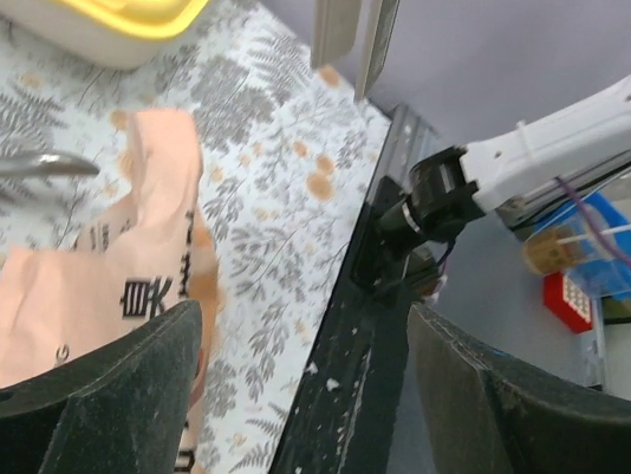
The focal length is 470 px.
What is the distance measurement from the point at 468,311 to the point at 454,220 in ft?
0.66

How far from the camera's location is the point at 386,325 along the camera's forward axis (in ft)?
1.80

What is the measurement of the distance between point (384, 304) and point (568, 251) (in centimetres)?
40.4

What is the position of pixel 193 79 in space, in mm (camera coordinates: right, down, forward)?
(-141, -181, 539)

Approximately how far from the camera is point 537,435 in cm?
6.6

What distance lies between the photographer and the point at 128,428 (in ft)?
0.29

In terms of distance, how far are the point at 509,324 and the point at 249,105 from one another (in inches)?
19.50

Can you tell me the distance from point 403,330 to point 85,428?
0.52m

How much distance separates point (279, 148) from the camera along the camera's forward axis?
22.57 inches

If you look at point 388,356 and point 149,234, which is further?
point 388,356

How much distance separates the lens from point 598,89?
2.272 ft

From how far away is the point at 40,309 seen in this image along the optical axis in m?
0.22

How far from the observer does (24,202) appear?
1.203 ft

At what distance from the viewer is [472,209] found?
50.0cm

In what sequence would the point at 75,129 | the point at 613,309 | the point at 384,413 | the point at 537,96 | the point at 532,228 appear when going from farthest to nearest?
the point at 613,309 > the point at 532,228 > the point at 537,96 > the point at 384,413 > the point at 75,129

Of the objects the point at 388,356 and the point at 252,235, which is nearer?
the point at 252,235

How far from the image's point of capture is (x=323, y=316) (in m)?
0.50

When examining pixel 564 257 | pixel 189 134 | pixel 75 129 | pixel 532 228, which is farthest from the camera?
pixel 532 228

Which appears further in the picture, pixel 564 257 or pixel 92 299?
pixel 564 257

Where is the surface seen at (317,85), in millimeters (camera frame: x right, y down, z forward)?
(2, -218, 680)

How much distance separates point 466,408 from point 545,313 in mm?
783

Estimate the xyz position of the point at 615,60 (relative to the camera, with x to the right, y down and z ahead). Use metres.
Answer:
(0.419, -0.245, 0.658)

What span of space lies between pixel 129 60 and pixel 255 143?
6.31 inches
